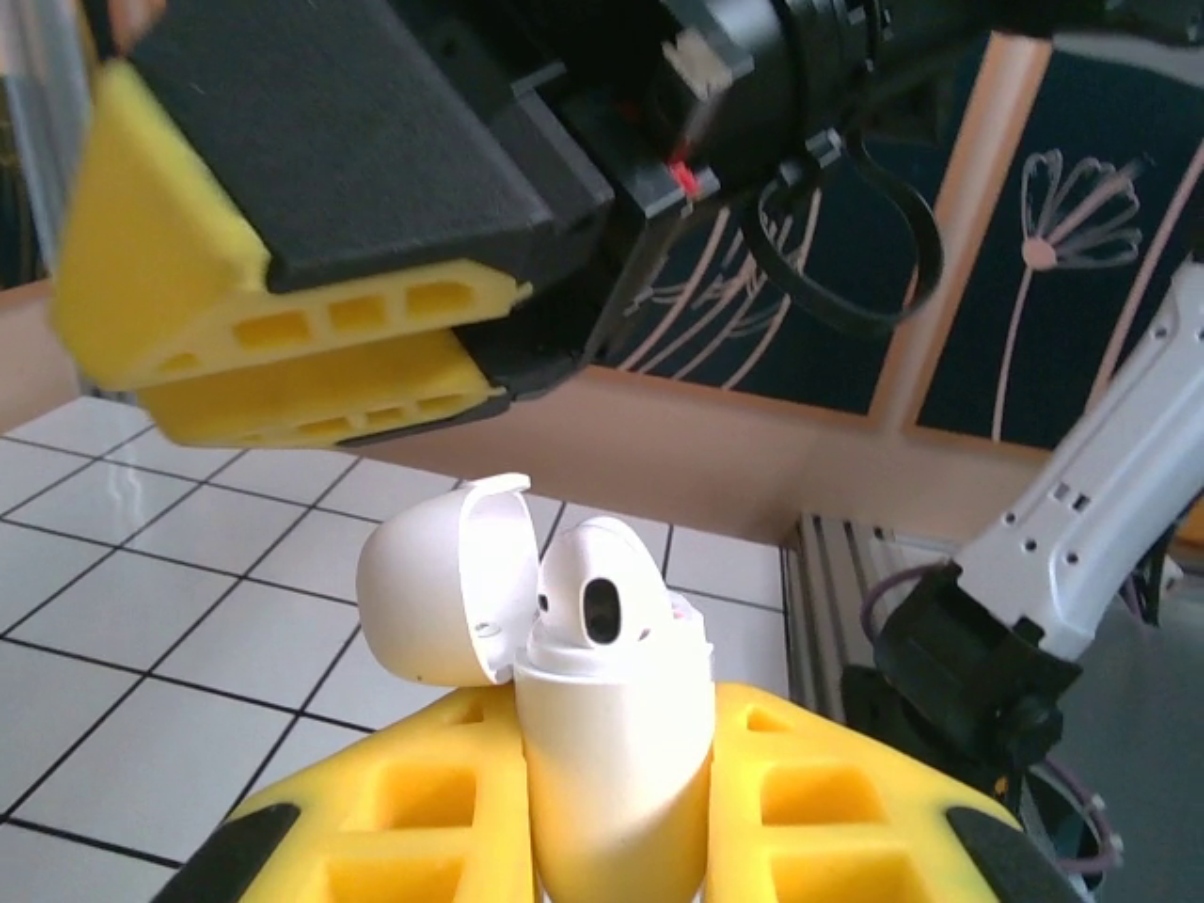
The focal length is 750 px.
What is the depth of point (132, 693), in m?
0.438
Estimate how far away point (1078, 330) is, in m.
0.612
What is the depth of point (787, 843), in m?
0.059
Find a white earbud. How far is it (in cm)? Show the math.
Position in the image: (604, 597)
Opposite edges: (570, 530), (623, 644)
Size in pixels = √((623 − 570)² + (644 − 530)²) = 126 px
Actual size ≈ 1.3 cm
Depth = focal length × actual size ÷ size in pixels = 750 × 1.3 ÷ 126 = 7.7 cm
